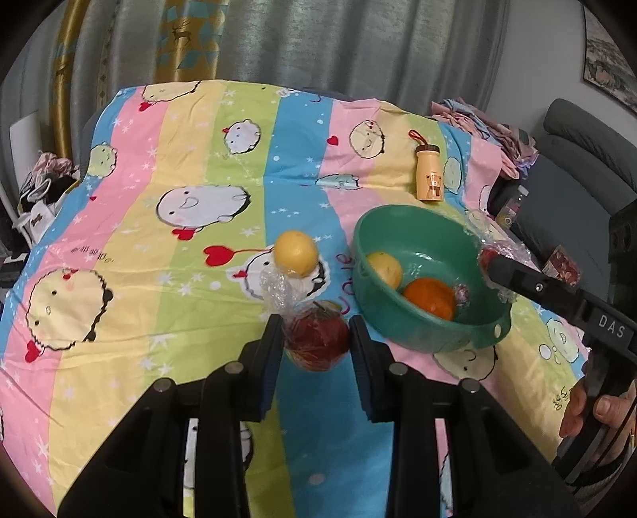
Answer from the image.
Could you work out the distance between point (335, 331) and point (363, 281)? Answer in meters.

~0.135 m

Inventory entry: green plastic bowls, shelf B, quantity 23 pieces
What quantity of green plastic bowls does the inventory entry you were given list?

23 pieces

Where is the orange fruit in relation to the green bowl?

The orange fruit is inside the green bowl.

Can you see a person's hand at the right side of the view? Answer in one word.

Yes

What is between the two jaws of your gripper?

A reddish fruit in clear plastic

